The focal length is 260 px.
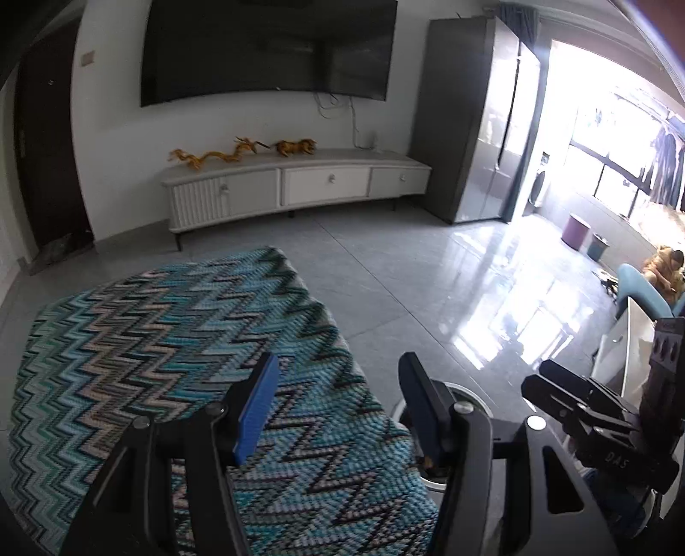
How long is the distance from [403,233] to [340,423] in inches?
60.80

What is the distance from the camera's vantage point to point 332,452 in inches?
8.86

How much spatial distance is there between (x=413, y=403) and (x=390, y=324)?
96.0 cm

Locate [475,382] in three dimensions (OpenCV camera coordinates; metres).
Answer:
(0.511, 0.353, 0.844)

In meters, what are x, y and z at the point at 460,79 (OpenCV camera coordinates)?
(0.866, -1.493, 1.289)

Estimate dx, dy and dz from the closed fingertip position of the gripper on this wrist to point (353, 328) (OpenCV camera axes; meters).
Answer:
(0.056, 0.119, 0.861)

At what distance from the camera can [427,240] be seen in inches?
64.03

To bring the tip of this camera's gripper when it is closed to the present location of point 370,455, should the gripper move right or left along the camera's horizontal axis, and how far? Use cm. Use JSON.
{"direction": "right", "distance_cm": 3.1}

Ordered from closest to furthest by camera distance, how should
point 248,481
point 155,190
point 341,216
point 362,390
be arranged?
point 248,481 < point 362,390 < point 155,190 < point 341,216

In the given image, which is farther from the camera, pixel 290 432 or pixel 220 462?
pixel 290 432

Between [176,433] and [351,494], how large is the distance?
0.672ft

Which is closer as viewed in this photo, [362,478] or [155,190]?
[362,478]

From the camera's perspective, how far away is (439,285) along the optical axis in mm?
1274

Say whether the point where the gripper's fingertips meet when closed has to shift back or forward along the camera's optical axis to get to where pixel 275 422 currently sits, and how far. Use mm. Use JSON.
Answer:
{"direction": "forward", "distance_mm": 113}

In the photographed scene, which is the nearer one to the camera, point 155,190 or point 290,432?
point 290,432

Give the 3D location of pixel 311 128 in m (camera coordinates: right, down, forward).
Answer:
(-0.177, -1.037, 1.485)

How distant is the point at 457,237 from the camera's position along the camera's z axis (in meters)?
1.745

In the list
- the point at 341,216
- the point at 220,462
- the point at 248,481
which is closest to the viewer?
the point at 220,462

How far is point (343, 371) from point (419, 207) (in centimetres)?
204.8

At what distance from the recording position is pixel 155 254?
1174mm

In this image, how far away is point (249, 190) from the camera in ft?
4.156

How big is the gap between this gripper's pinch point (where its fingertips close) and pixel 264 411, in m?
0.051

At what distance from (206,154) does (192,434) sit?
1519mm

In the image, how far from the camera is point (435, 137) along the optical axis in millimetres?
1693

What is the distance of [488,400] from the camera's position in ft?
2.577

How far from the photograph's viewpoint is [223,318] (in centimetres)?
34.2

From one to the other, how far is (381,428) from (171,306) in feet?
1.112
